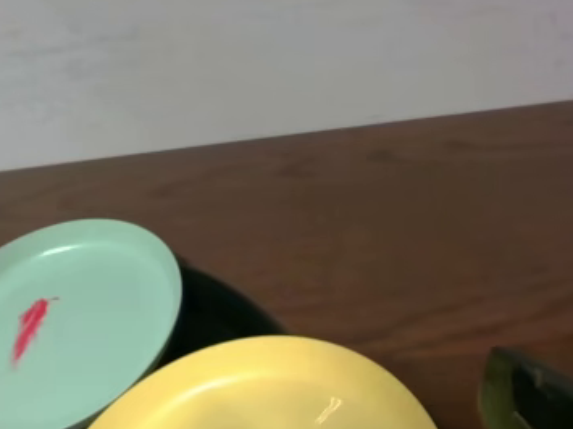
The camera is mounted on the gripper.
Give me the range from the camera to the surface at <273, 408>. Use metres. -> 0.271 metres
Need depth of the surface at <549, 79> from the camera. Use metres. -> 0.611 metres
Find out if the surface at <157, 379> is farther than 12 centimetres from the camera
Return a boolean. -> true
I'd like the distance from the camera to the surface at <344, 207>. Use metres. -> 0.481 metres
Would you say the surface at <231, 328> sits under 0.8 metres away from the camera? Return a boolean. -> true
